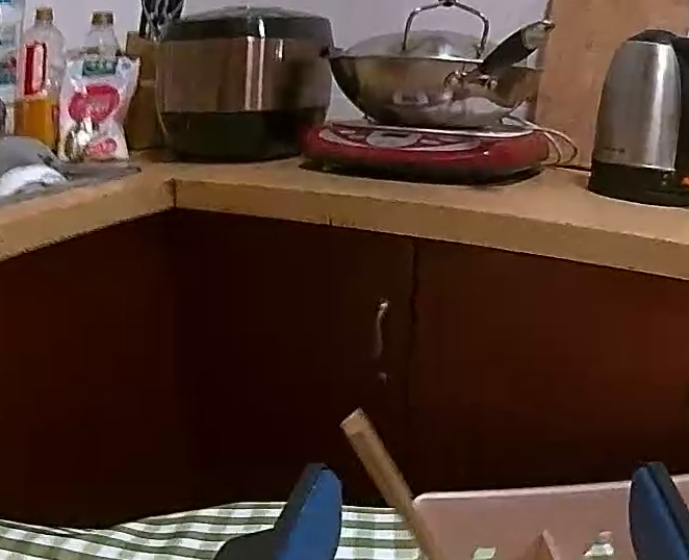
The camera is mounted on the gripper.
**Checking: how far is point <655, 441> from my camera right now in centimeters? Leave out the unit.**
63.0

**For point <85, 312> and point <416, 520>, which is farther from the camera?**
point <85, 312>

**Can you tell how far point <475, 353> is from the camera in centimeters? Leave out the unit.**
70.2

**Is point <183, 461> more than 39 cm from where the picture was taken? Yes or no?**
yes

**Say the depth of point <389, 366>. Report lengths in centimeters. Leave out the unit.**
76.0

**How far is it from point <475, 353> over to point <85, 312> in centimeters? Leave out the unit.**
46.7

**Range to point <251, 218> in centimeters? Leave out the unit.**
80.1

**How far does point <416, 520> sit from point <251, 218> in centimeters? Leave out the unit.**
63.9

